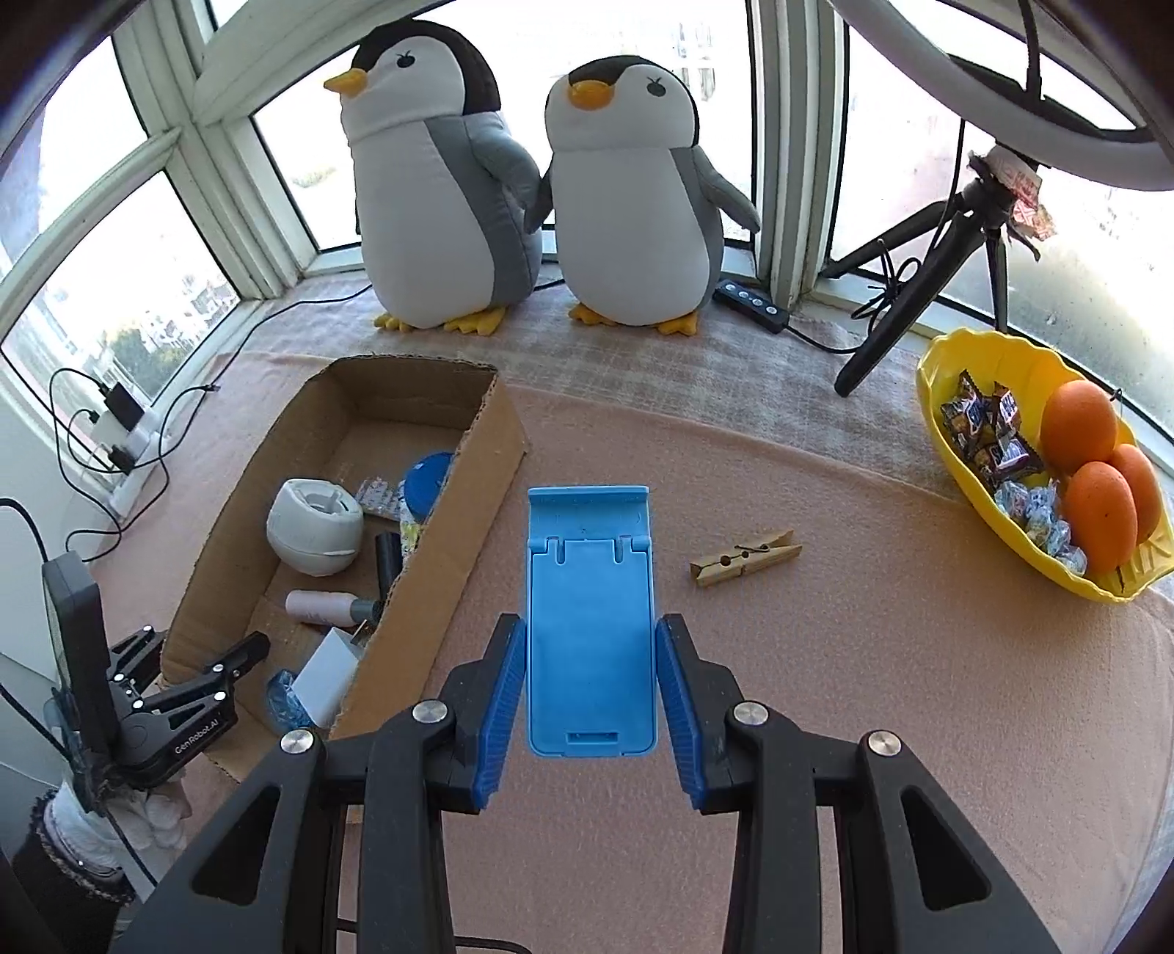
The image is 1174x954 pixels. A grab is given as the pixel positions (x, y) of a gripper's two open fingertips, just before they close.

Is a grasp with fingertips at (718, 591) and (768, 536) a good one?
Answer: No

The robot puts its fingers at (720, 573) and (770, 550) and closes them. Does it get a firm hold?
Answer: No

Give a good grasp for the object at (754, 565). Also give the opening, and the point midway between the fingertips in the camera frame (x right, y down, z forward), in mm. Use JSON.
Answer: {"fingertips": [[733, 534], [758, 592]], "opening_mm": 35, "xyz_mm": [82, 28, 227]}

